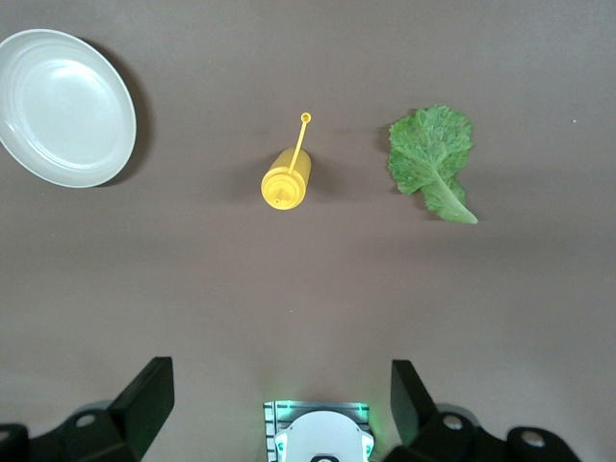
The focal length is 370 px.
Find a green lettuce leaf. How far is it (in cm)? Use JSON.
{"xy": [430, 141], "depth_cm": 49.0}
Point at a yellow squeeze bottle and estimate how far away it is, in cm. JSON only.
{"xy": [285, 180], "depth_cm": 38.1}
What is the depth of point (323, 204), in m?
0.55
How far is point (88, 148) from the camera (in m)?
0.52
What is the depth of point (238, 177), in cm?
53.5
